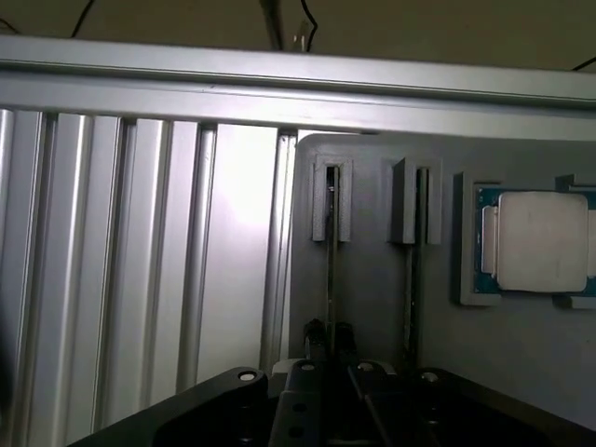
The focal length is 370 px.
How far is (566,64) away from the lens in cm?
105.7

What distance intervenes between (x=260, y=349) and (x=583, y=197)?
6.15 inches

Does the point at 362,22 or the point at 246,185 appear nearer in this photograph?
the point at 246,185

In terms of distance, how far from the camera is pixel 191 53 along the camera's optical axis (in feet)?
0.586

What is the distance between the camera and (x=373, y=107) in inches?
6.92

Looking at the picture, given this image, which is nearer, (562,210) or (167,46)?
(562,210)

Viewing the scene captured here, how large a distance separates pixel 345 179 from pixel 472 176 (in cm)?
5.6

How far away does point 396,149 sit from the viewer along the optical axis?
165 millimetres

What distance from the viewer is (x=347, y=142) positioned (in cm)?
16.6

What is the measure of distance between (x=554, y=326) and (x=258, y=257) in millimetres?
137

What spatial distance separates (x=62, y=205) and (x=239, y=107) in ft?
0.330

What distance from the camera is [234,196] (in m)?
0.179

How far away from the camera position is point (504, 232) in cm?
15.0

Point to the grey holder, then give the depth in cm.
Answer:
(373, 297), 16.3 cm

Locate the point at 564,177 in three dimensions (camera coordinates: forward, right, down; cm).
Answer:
(15.9, 11.7, -2.2)

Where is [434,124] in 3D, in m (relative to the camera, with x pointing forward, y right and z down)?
(0.174, 0.065, -0.049)

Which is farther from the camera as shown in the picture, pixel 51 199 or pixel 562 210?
pixel 51 199

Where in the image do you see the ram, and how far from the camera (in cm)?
(331, 244), 15.4 cm

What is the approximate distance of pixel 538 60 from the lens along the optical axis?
106.1cm
